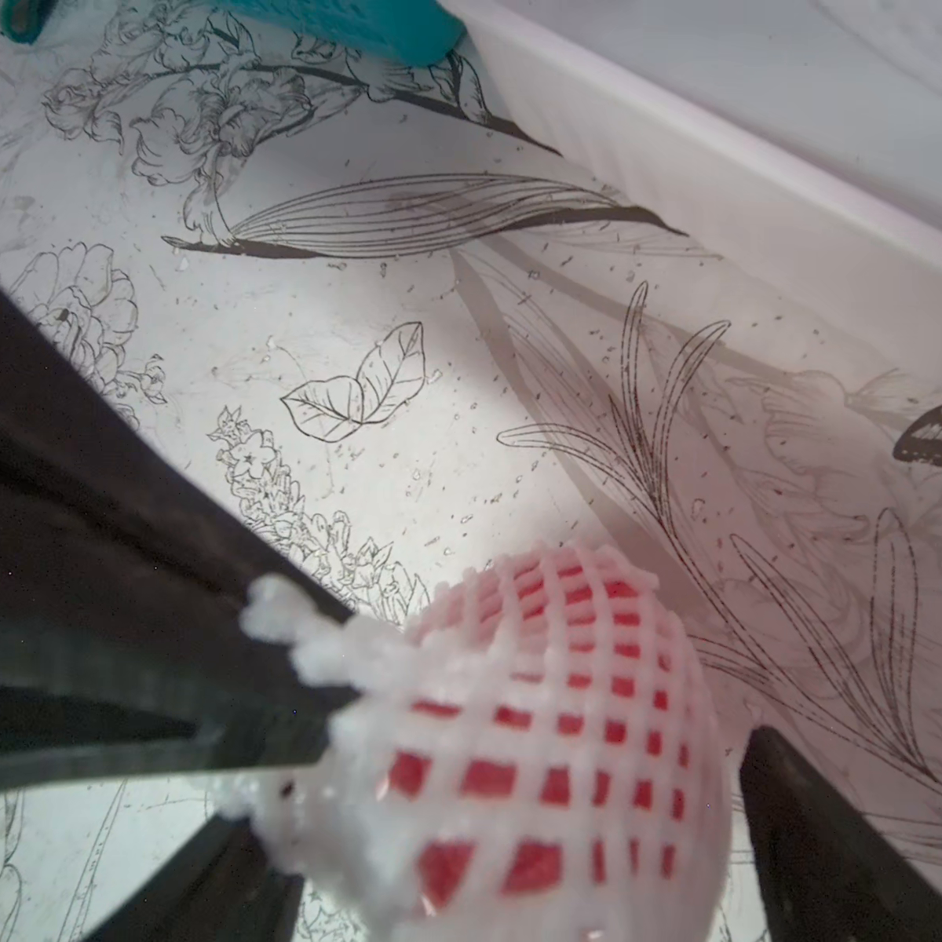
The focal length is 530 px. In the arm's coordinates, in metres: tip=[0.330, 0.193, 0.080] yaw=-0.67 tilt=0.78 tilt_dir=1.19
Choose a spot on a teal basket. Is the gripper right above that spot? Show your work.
Teal basket: pixel (409, 31)
Spot straight below the gripper: (532, 764)
Gap right in the picture ≈ -0.062 m
Gap up in the picture ≈ 0.231 m
Picture right, in the arm's axes = (cos(yaw), sin(yaw)) = (cos(-0.67), sin(-0.67)) = (0.784, -0.621)
Picture up, in the arm's axes = (-sin(yaw), cos(yaw)) = (0.621, 0.784)
Move = gap right * picture right + gap up * picture up = -0.062 * (0.784, -0.621) + 0.231 * (0.621, 0.784) = (0.095, 0.220) m
Goal = tip + move = (0.330, 0.193) + (0.095, 0.220) = (0.425, 0.413) m
Length of the move = sqrt(0.095^2 + 0.220^2) = 0.240 m
Lined up (within 0.02 m)? 0.240 >= 0.02, so no
